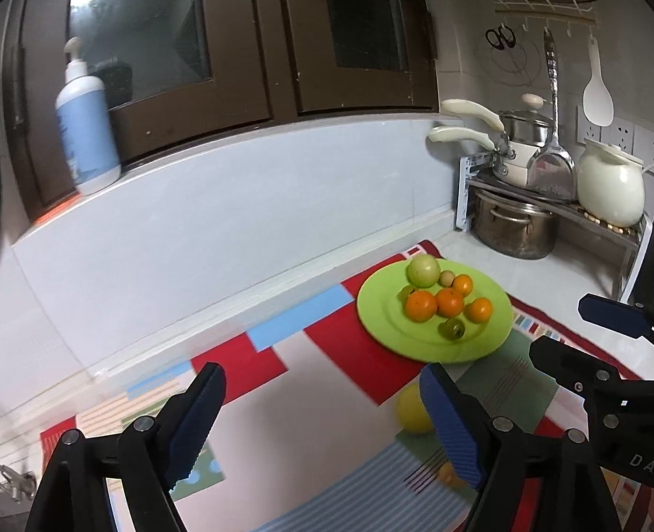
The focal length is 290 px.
Weighing the spot at (432, 124) against the spot at (545, 447) for camera distance, the nearer is the spot at (545, 447).
The spot at (309, 467) lies at roughly 0.215 m from the camera.
In this image, the depth of the spot at (199, 464) is roughly 0.217 m.
The range from the camera to the spot at (198, 491) is 0.190 m.
Between the spot at (252, 296) and the spot at (252, 506), the more distant from the lens is the spot at (252, 296).
